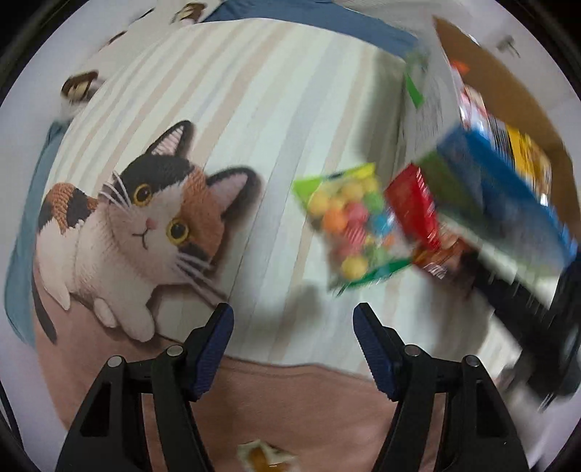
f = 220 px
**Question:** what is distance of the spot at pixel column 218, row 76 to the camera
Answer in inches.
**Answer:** 6.8 inches.

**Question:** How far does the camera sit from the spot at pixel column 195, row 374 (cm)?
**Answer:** 6.0 centimeters.

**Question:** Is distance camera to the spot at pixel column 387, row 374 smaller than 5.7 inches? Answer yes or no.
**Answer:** Yes.

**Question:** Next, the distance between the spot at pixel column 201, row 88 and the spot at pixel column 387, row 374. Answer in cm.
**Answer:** 27.0 centimeters.

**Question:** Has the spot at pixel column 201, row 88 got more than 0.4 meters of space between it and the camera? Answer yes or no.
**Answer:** No.

